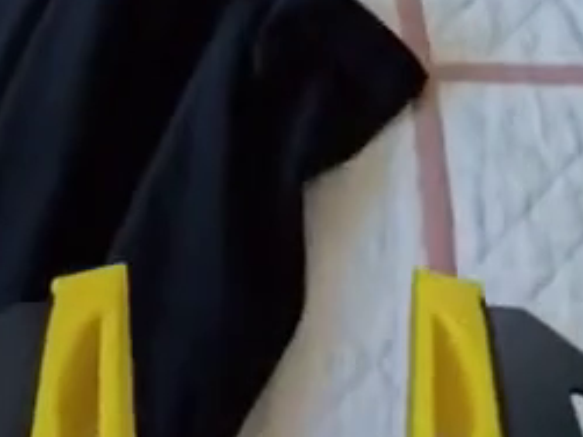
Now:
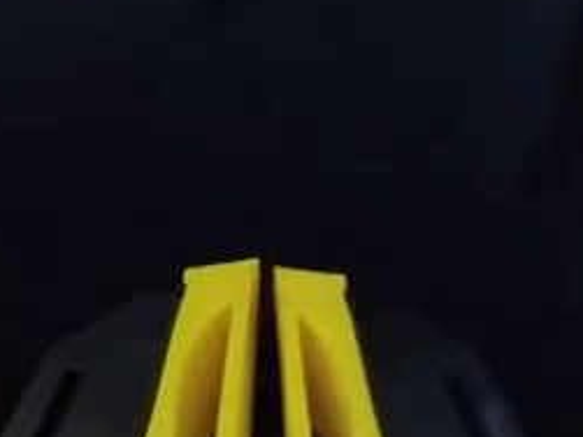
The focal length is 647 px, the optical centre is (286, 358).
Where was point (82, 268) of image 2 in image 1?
out of view
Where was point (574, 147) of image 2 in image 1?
[150, 8]
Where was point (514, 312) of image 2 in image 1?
[123, 128]
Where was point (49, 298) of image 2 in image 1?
out of view
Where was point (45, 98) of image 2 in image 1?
out of view
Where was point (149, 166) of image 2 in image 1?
out of view
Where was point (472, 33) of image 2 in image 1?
out of view
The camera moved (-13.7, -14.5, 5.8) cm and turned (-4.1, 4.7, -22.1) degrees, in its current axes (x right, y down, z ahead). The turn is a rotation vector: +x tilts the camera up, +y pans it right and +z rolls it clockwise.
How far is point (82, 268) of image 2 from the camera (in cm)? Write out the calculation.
In image 1: out of view, so can't triangulate
Depth by eye ~ 24.4 cm
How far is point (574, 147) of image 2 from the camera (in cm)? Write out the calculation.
In image 1: (150, 8)
Lens distortion: too large to triangulate
Depth by eye ~ 24.4 cm
